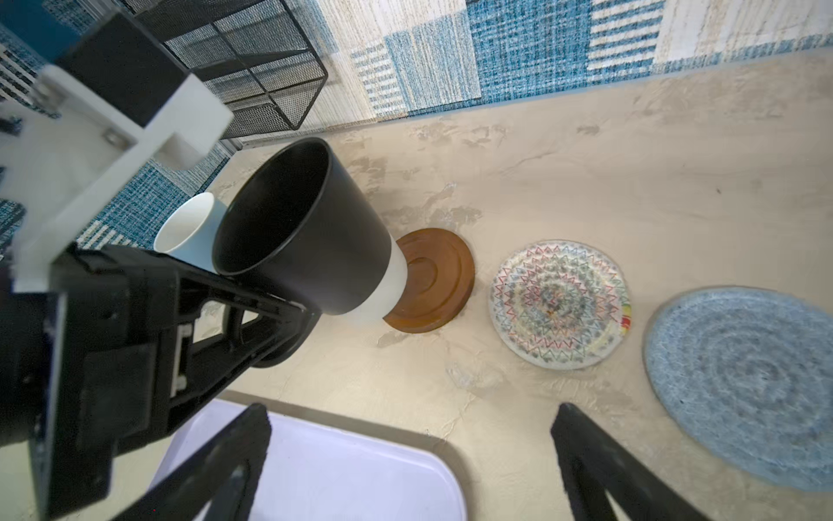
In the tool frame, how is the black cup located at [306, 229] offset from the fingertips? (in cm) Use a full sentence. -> The TCP reaches the black cup located at [306, 229] after a tool-frame translation of 4.9 centimeters left, 3.4 centimeters up and 7.2 centimeters forward.
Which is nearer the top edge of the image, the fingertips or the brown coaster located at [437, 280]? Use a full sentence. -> The brown coaster located at [437, 280] is closer to the top edge than the fingertips.
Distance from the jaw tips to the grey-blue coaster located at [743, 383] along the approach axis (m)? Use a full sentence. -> In the pointing direction, the distance still to close between the jaws and the grey-blue coaster located at [743, 383] is 0.060 meters.
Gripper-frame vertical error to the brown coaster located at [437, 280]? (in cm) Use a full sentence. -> For the arm to point straight at the brown coaster located at [437, 280], its up/down shift in gripper coordinates is 6.2 centimeters down.
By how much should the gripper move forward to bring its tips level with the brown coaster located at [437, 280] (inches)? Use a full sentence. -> Along the tool axis, the brown coaster located at [437, 280] sits beyond the tool tip by 7.3 inches.
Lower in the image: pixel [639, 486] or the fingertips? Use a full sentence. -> Pixel [639, 486] is lower in the image.
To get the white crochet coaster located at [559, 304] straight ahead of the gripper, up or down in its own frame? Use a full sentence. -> For pointing at the white crochet coaster located at [559, 304], the required vertical shift in the gripper's frame is down.
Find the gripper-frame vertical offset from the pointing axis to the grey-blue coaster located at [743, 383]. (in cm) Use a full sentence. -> The TCP, moving up or down in the end effector's frame to center on the grey-blue coaster located at [743, 383], needs to go 5.4 centimeters down.
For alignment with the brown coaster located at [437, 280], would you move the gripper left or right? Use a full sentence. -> To center on the brown coaster located at [437, 280], the arm must translate right.
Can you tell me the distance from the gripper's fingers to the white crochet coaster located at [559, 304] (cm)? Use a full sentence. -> The separation between the fingertips and the white crochet coaster located at [559, 304] measures 18.6 centimeters.
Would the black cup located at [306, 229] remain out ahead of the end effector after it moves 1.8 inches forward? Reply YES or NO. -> YES
